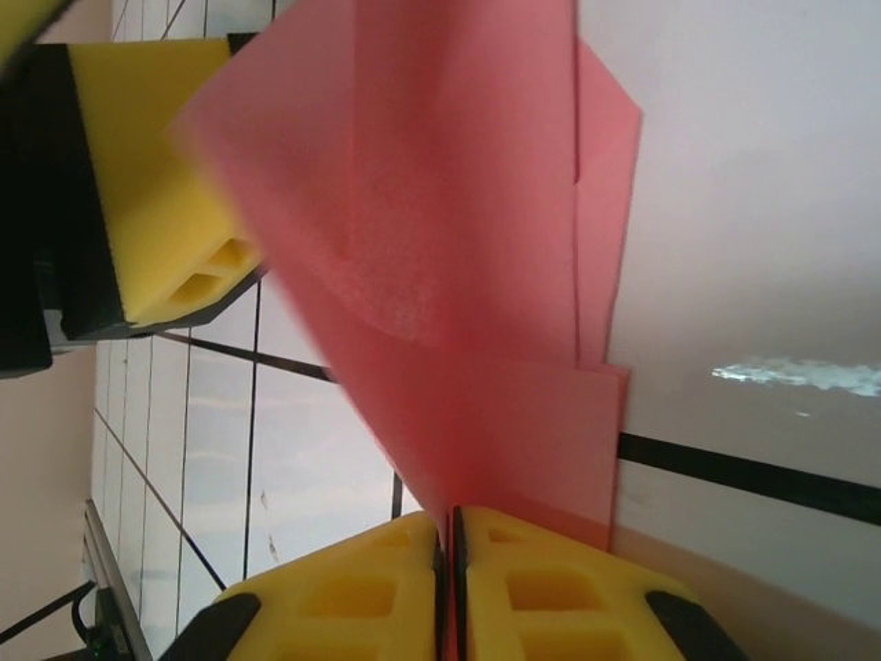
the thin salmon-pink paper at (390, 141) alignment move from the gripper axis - 11 mm to the left / 60 mm up
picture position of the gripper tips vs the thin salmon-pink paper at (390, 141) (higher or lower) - lower
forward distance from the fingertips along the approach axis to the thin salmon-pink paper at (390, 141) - 39 mm
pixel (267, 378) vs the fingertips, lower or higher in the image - higher
